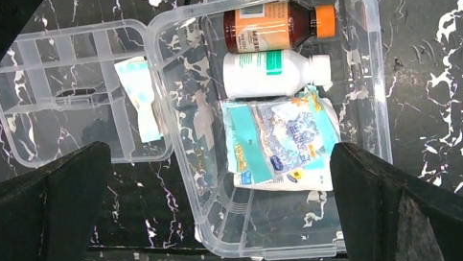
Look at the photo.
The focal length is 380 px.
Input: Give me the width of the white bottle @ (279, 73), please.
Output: Roughly 1.6 in
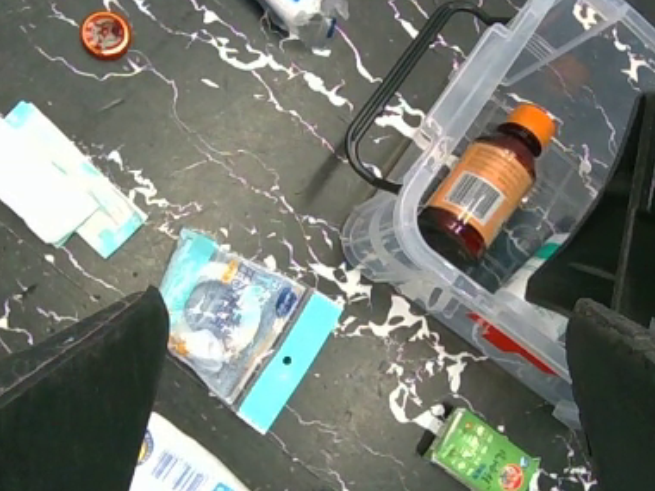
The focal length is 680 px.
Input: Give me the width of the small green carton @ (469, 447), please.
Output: Roughly 1.3 in
